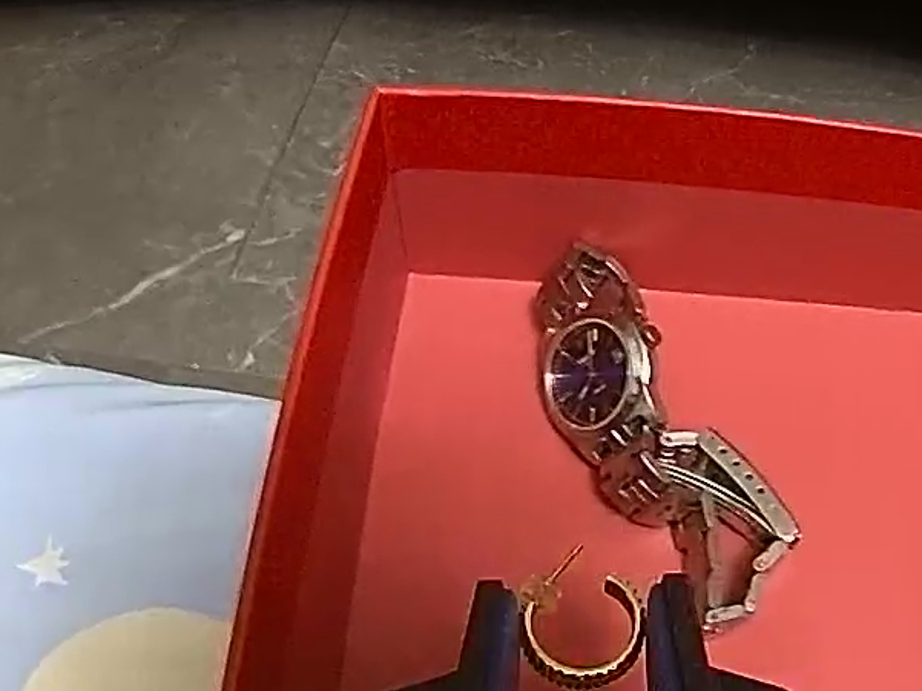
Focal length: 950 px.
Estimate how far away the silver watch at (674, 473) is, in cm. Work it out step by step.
Real size ≈ 6.9 cm
Edge pixels: (545, 283), (756, 594)
Size in pixels = √((756 − 545)² + (594 − 283)²) = 376 px
Depth = focal length × real size ÷ size in pixels = 950 × 6.9 ÷ 376 = 17.4 cm
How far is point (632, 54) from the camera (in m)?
0.801
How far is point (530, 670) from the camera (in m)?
0.148
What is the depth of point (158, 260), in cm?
66.7
